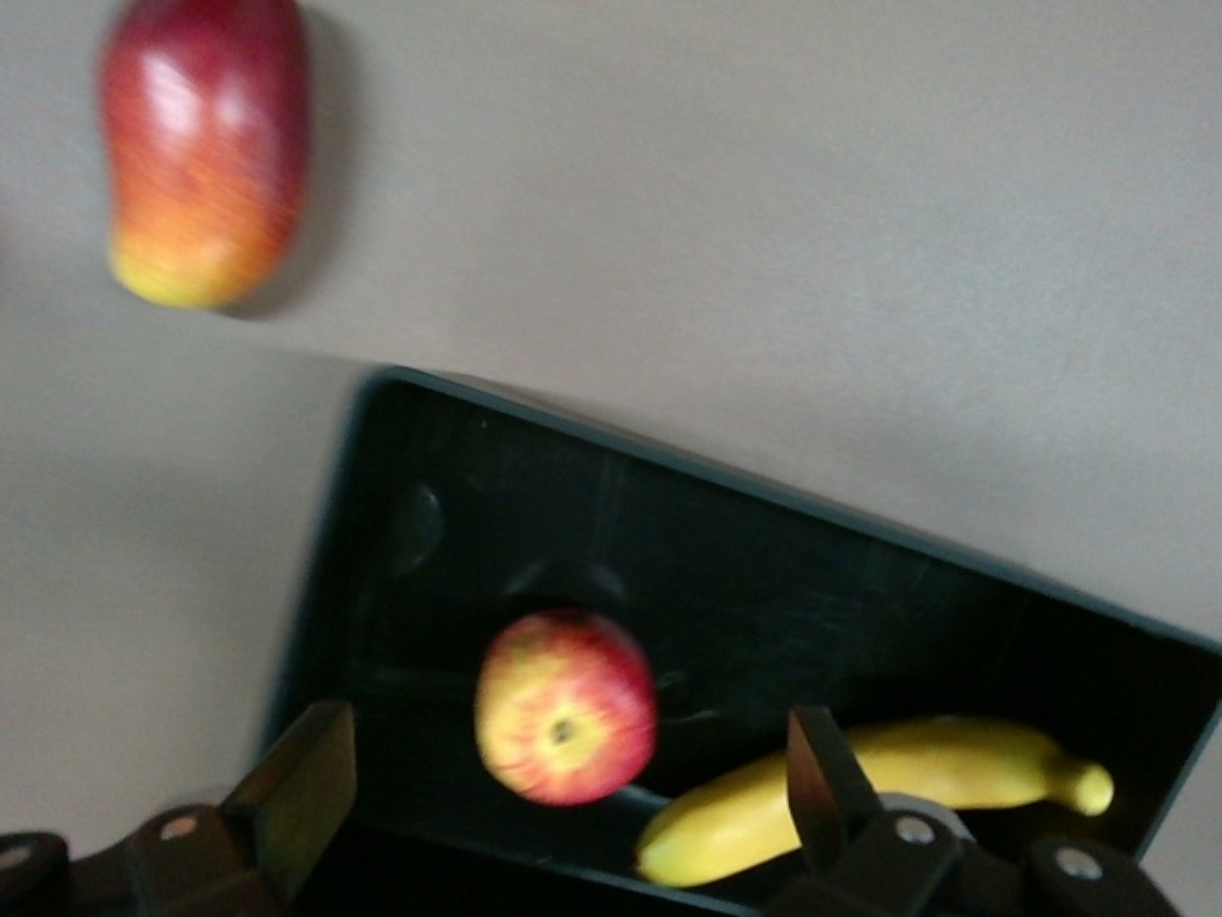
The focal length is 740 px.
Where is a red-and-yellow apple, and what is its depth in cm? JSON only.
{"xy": [566, 707], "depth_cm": 27.9}
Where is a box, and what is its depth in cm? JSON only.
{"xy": [482, 507], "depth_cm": 32.7}
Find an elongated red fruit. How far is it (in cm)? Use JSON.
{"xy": [205, 77], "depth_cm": 23.5}
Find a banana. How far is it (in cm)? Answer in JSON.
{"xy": [728, 826], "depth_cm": 32.0}
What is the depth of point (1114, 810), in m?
0.292
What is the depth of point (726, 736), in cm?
36.1
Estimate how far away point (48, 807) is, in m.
0.343
